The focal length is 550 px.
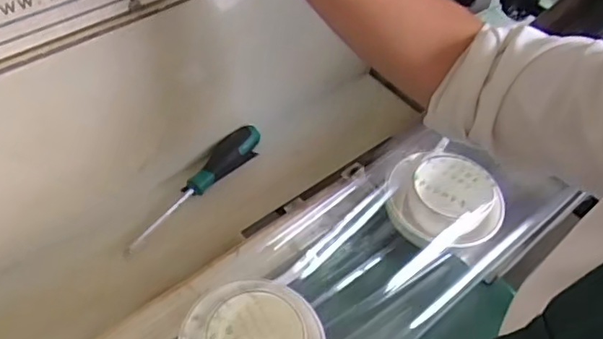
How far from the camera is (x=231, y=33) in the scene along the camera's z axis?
1.819ft

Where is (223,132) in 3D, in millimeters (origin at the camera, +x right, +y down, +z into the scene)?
(-92, -44, 649)

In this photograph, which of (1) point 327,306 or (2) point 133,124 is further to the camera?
(2) point 133,124

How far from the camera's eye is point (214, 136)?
0.643 metres

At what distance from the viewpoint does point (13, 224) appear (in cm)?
52.3

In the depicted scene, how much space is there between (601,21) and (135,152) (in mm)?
642

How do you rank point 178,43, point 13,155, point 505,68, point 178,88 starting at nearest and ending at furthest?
1. point 505,68
2. point 13,155
3. point 178,43
4. point 178,88

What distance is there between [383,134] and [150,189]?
11.67 inches

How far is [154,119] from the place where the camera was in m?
0.592

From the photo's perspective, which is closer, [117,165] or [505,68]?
[505,68]

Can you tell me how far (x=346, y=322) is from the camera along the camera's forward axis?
492 mm

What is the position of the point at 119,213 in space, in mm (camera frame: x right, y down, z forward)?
(-199, 48, 599)

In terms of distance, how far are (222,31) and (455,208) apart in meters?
0.281

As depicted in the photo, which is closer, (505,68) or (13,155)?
(505,68)

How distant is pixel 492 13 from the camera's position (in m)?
1.009

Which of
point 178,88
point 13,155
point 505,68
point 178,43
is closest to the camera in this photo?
point 505,68

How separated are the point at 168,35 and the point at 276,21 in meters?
0.113

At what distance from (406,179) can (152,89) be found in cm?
27.3

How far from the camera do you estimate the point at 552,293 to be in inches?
10.97

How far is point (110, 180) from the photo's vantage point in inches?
23.06

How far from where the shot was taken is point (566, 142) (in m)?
0.336

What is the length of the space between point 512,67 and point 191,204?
0.368 m

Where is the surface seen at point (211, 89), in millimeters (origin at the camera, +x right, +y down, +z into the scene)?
(-99, -88, 608)
